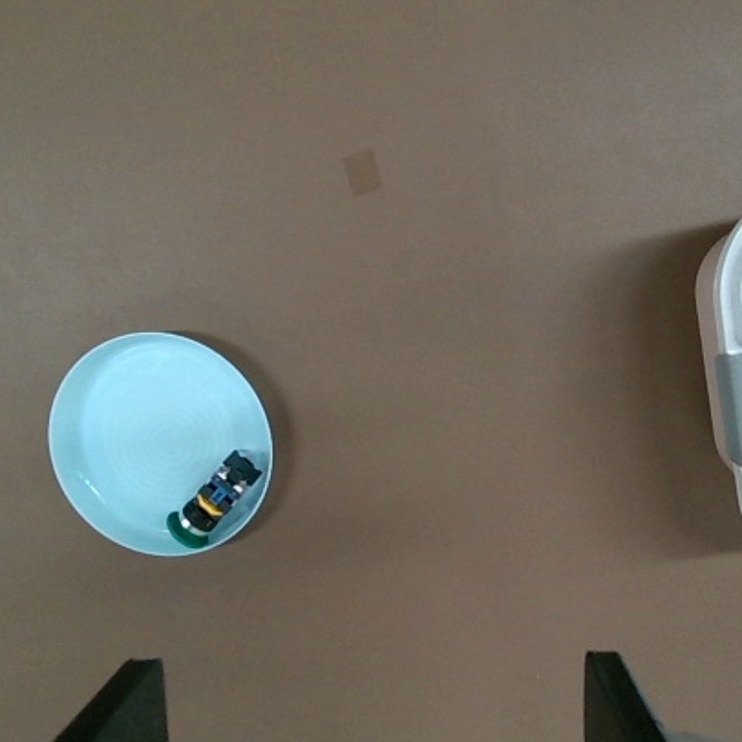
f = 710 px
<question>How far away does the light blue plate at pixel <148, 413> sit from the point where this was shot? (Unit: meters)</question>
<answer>0.579 meters</answer>
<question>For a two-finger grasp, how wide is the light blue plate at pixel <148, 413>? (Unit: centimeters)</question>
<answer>18.5 centimeters</answer>
